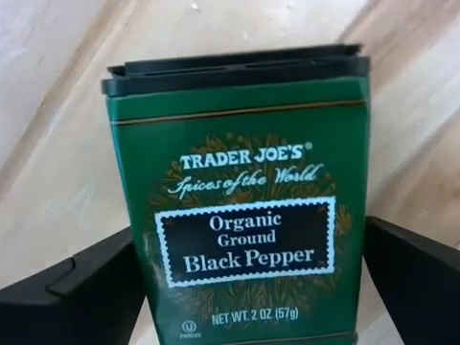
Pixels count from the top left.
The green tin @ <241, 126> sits 5.7 centimeters from the gripper's fingertips.
